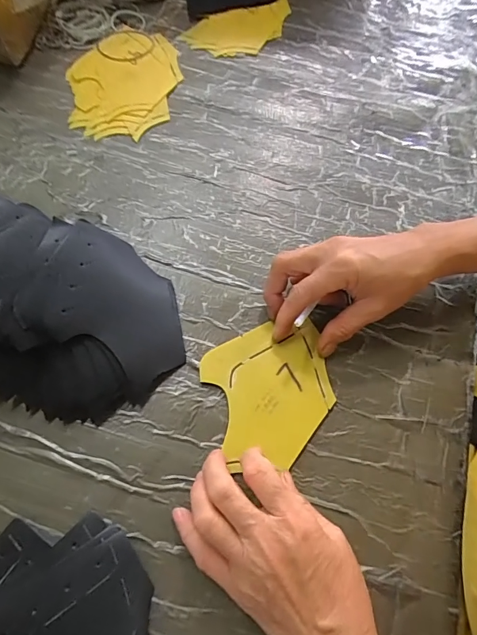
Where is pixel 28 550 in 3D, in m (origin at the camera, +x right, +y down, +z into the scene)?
(-0.142, 0.157, 0.269)

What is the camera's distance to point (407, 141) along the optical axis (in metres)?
0.431

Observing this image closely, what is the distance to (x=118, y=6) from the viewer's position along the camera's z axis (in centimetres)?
47.6

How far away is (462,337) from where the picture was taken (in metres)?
0.346

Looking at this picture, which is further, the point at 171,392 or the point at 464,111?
the point at 464,111

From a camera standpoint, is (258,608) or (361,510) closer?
(258,608)

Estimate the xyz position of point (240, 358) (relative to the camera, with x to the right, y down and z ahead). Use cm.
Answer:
(0.2, 3.4, 33.2)

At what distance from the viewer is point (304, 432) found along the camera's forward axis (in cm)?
31.3

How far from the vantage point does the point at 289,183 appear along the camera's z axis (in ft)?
1.331

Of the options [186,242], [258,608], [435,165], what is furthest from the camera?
[435,165]

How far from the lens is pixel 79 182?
39.4cm

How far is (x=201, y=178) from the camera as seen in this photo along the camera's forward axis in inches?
15.83

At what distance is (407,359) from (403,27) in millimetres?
439

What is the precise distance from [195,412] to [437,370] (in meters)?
0.203

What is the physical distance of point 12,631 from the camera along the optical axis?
24.6 centimetres

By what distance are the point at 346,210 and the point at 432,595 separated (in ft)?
1.049

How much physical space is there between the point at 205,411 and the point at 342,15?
20.25 inches

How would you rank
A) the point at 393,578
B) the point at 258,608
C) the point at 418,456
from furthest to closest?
the point at 418,456
the point at 393,578
the point at 258,608

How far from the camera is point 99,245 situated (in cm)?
33.2

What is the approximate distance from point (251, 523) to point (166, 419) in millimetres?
105

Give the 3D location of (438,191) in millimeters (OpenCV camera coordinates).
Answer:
(203, -128, 407)

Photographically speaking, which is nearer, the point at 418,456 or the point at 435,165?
the point at 418,456

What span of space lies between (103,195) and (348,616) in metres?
0.384
